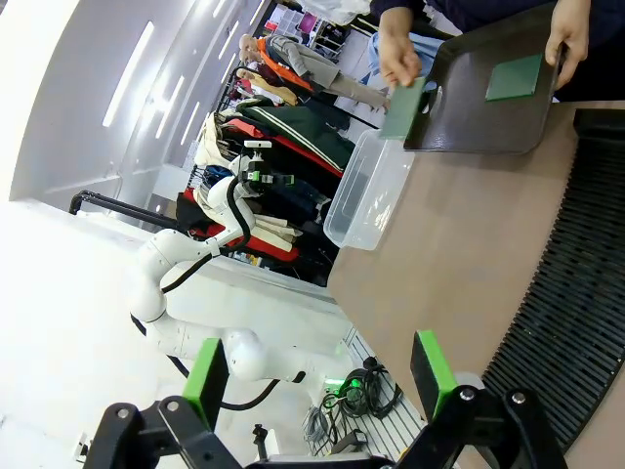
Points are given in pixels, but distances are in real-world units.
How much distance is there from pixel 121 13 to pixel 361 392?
2.933 meters

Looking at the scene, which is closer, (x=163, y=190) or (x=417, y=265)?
(x=417, y=265)

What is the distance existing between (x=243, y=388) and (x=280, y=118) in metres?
1.676

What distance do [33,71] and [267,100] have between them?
150.1cm

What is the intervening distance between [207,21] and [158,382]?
5277mm

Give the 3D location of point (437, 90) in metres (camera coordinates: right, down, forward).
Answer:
(0.286, -0.351, 0.728)

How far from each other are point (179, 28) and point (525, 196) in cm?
450.1

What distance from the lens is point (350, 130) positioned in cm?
419.5

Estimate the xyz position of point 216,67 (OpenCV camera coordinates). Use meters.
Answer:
(-2.119, -3.810, 6.852)

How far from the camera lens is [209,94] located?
711.5cm

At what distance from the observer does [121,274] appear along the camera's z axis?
1.843 meters

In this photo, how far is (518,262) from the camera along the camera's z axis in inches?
18.63

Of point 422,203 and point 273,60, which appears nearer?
point 422,203

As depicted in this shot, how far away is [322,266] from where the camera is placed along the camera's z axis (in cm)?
260.5

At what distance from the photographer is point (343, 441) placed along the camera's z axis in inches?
35.50

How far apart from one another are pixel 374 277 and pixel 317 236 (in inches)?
56.32

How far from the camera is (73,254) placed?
174.7cm

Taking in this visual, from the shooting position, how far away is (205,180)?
2046 millimetres

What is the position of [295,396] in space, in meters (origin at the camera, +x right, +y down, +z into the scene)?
(-0.121, 1.047, 2.238)

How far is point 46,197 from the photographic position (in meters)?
2.090

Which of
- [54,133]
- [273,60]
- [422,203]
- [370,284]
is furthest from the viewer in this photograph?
[273,60]

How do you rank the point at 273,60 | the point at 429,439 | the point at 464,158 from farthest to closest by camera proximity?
the point at 273,60, the point at 464,158, the point at 429,439

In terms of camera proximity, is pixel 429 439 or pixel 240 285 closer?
pixel 429 439
